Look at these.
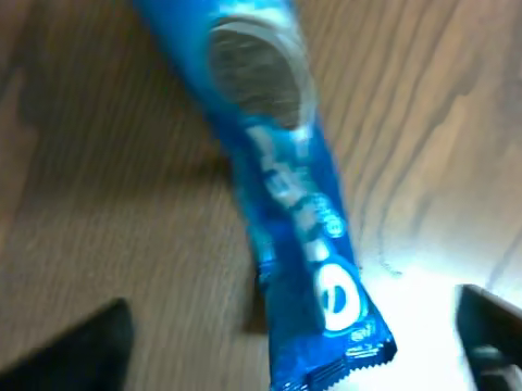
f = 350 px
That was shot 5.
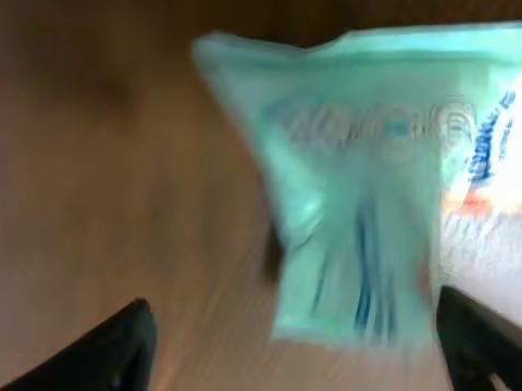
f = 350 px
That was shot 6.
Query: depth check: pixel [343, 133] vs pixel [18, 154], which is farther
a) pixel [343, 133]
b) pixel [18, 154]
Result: b
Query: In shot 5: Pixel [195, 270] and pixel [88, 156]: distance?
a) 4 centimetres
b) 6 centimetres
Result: b
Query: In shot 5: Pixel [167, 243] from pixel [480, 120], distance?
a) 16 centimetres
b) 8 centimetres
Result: a
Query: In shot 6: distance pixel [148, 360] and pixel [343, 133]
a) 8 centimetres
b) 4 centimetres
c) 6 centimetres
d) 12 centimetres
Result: a
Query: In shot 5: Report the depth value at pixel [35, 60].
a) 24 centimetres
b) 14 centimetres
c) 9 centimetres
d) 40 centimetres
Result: b
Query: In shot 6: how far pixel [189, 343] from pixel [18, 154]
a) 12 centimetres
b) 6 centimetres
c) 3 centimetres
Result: a
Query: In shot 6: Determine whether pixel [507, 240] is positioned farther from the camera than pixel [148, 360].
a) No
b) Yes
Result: b
